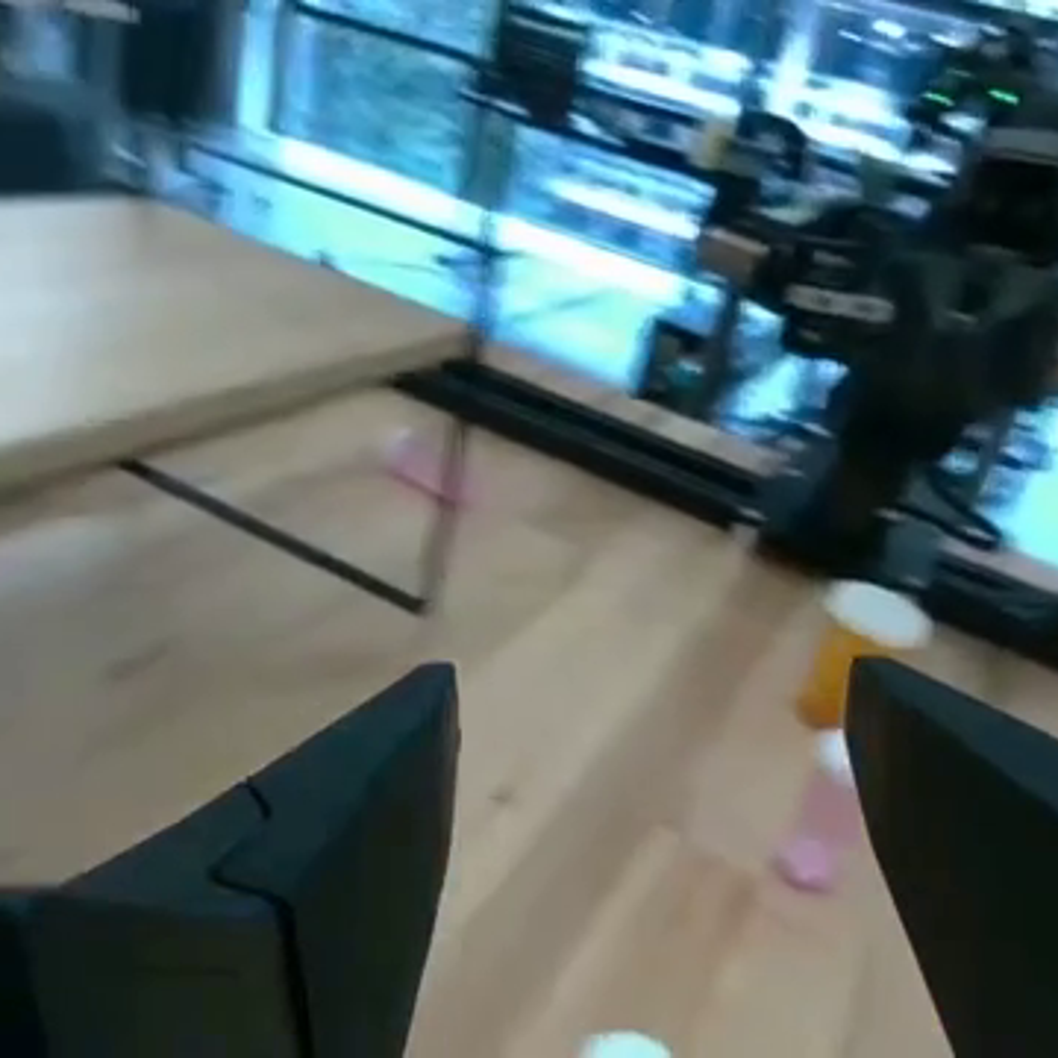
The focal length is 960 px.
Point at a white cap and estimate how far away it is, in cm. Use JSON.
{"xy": [871, 612], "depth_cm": 44.8}
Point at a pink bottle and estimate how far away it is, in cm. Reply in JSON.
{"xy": [827, 833], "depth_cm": 39.6}
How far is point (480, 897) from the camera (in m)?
0.328
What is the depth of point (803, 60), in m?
3.700
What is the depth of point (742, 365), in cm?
220.6
